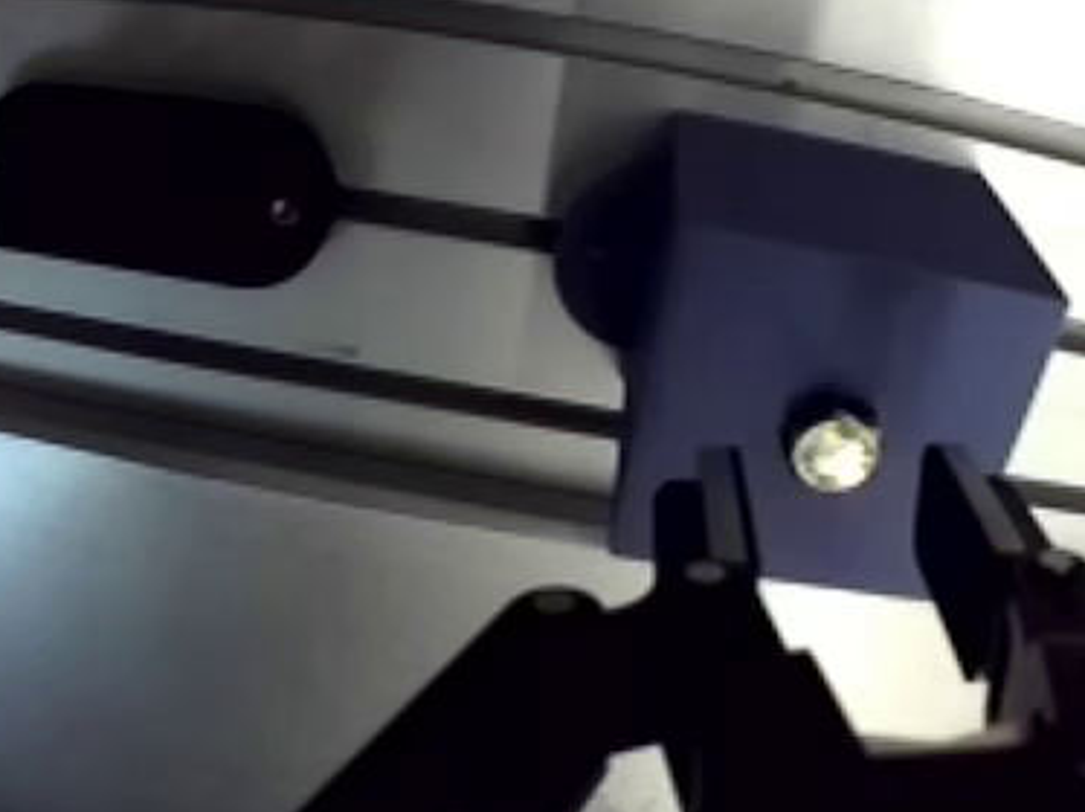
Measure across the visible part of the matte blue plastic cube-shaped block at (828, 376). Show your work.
Physical span ~ 9.4 cm
Edge pixels: (799, 577), (862, 150)
Span in pixels = sqrt((862 - 799)**2 + (577 - 150)**2) = 432 px
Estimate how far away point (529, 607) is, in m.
0.13
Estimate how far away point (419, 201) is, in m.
0.27
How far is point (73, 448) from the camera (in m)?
0.29
